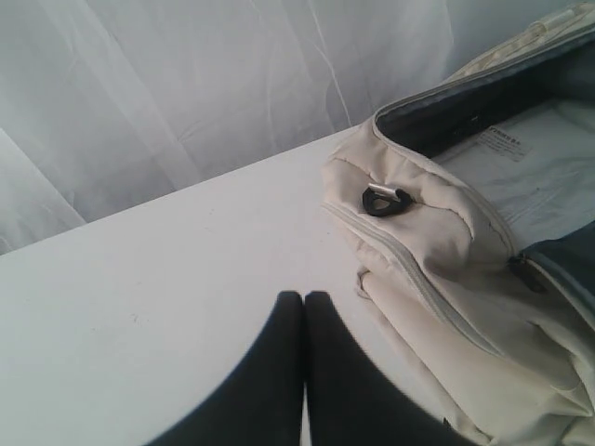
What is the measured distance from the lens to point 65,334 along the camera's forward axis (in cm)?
61.1

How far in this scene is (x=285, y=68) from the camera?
0.790 m

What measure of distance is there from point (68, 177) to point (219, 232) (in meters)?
0.384

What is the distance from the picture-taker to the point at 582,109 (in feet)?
1.637

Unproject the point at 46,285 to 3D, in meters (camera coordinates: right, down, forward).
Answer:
(-0.392, 0.131, 0.727)

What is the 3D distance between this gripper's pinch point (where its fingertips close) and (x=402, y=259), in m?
0.199

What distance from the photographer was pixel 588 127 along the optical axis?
477 millimetres

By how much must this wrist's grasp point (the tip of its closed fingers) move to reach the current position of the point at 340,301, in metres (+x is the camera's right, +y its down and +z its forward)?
(0.048, 0.077, 0.386)

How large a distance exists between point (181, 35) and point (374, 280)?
1.668ft

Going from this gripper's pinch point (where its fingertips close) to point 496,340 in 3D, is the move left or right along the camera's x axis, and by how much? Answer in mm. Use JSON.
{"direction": "right", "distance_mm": 120}

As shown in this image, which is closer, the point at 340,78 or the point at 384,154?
the point at 384,154

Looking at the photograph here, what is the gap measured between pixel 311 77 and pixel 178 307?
45.3cm

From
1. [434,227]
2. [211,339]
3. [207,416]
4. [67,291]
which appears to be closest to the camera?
[207,416]

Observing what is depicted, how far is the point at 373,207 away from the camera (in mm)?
381

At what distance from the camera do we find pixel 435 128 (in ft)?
1.592

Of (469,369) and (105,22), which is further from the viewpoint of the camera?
(105,22)

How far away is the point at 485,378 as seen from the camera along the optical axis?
354 mm

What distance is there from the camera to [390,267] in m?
0.312

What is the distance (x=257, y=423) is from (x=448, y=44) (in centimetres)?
84.0

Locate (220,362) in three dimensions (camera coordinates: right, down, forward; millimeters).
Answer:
(-80, 171, 490)

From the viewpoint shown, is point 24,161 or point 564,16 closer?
point 564,16

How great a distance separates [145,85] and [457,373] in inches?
25.90

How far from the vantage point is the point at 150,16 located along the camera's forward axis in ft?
2.345

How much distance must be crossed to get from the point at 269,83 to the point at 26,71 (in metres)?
0.393

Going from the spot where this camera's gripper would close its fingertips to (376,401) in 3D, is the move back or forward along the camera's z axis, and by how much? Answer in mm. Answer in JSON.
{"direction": "back", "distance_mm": 50}

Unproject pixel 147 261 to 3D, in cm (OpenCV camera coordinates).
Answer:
(-22.3, 8.9, 69.1)

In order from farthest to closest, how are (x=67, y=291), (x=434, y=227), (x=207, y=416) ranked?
(x=67, y=291) → (x=434, y=227) → (x=207, y=416)
